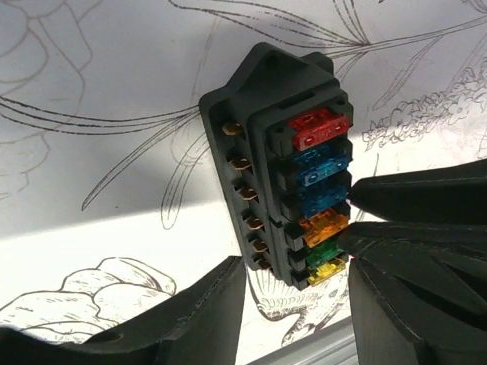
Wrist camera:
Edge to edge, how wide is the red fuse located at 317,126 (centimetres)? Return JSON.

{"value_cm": 1.1}

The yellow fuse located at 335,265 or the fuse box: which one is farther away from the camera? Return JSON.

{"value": "yellow fuse"}

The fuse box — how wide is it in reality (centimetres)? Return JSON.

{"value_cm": 5.1}

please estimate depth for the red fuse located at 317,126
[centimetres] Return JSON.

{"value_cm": 12.3}

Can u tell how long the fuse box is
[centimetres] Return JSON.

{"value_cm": 9.9}

